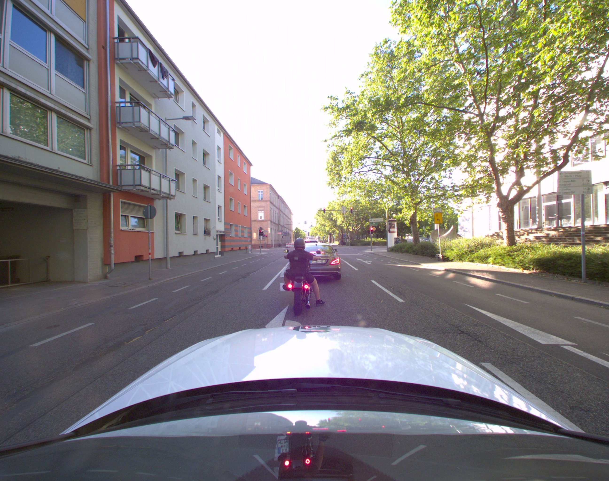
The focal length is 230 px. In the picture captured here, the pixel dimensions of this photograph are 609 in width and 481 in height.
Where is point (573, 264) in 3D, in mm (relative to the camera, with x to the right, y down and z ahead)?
(9016, 857, 7767)

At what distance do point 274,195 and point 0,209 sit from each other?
1869 inches

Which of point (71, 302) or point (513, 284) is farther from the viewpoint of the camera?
point (513, 284)

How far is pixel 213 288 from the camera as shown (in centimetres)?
793

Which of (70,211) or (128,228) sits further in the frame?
(128,228)

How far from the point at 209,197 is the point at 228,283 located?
41.7ft

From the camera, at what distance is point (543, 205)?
21516mm

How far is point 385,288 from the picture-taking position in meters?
7.11

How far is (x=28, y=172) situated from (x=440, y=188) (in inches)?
983

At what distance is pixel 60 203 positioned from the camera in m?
8.41

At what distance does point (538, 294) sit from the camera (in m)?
6.42

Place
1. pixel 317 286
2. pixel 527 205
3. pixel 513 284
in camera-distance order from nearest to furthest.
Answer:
pixel 317 286, pixel 513 284, pixel 527 205

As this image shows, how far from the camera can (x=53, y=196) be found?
8221 millimetres

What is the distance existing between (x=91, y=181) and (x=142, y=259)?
4725 millimetres

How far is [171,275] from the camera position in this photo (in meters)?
10.7

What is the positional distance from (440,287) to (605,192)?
68.9 feet

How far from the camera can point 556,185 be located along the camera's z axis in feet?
23.6

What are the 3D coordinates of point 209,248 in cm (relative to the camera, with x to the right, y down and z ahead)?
(-820, 74, 1893)

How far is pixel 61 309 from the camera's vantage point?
580 cm

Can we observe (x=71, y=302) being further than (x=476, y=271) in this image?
No

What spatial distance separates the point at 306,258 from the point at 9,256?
1197cm

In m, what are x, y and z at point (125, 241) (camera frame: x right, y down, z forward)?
(-8.36, 0.11, 10.37)

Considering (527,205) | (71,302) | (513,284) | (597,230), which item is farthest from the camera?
(527,205)
